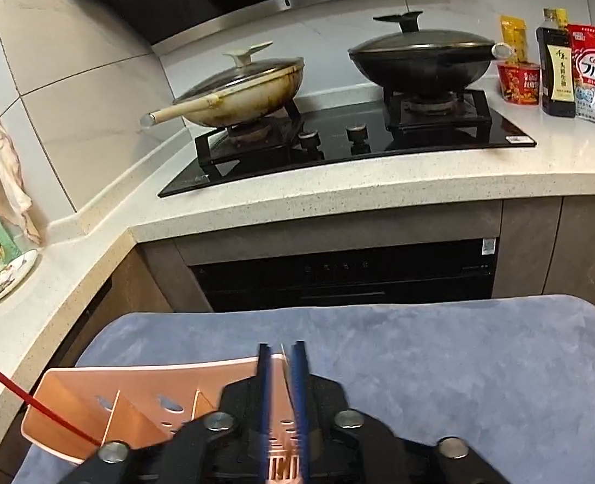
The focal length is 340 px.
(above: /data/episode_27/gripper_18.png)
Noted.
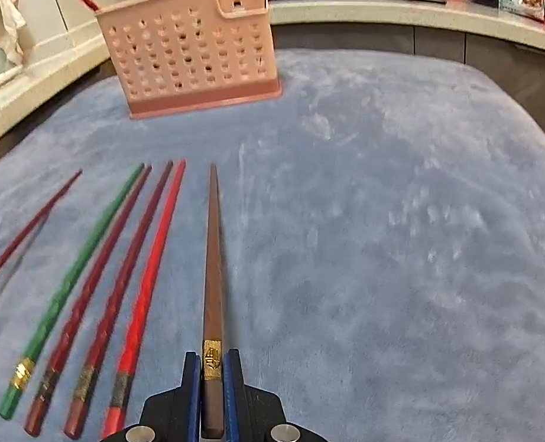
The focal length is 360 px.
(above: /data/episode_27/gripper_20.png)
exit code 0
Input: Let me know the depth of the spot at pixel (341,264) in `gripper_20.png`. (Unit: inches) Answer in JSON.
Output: {"result_in": 8.3}
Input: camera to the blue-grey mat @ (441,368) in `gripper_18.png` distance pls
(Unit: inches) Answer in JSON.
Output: {"result_in": 11.1}
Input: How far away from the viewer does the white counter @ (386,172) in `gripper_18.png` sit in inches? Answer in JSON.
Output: {"result_in": 20.0}
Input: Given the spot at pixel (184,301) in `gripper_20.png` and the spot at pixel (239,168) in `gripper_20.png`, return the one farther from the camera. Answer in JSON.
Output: {"result": "spot at pixel (239,168) in `gripper_20.png`"}
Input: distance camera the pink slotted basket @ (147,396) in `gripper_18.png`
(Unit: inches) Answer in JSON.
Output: {"result_in": 7.4}
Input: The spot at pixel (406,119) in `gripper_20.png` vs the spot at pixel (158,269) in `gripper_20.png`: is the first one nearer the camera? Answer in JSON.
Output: {"result": false}
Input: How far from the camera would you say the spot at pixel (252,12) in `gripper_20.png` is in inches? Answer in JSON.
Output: {"result_in": 13.4}
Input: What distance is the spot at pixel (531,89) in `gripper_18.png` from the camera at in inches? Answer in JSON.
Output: {"result_in": 25.8}
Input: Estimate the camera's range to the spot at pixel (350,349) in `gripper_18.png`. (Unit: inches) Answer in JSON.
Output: {"result_in": 12.9}
